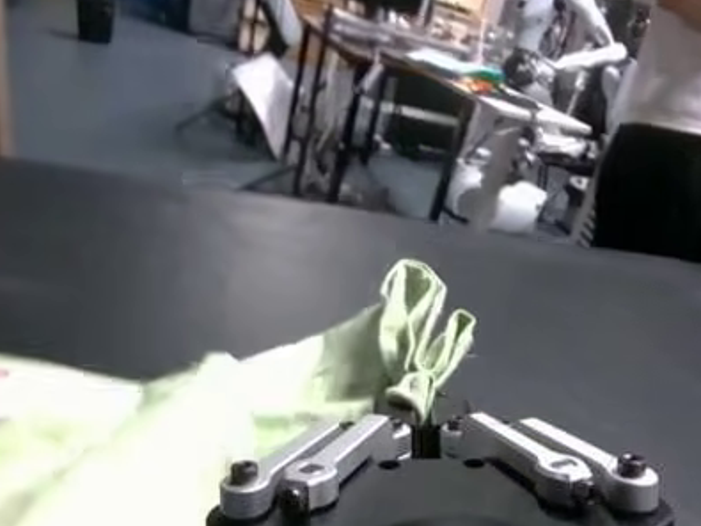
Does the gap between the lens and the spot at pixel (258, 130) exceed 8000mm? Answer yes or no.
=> No
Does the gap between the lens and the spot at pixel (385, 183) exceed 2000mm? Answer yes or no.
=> Yes
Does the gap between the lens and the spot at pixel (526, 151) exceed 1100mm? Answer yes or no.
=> Yes
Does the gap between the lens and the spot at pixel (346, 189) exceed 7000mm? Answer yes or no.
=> No
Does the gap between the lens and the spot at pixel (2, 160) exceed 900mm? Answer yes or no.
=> No
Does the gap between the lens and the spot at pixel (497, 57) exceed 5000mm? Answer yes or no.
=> No
